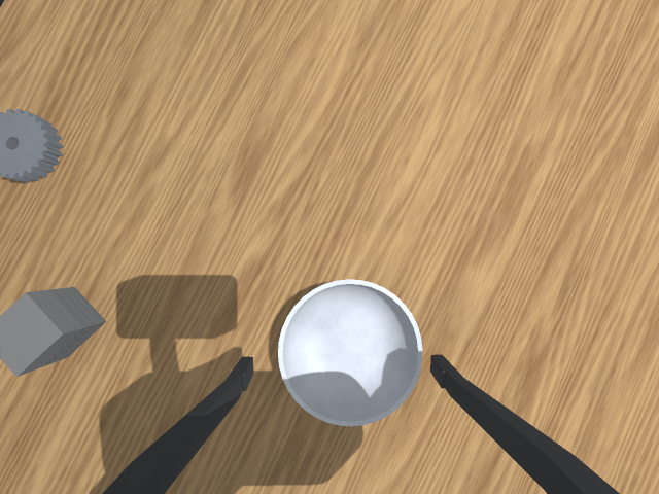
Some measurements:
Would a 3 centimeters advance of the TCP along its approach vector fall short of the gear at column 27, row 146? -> Yes
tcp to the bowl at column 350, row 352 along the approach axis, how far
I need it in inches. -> 1.2 inches
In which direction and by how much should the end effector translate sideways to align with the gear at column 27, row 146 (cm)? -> 22.1 centimeters left
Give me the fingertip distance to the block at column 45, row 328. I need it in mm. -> 182 millimeters
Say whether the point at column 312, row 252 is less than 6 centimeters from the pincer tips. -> No
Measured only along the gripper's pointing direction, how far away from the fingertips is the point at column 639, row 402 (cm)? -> 2.6 centimeters
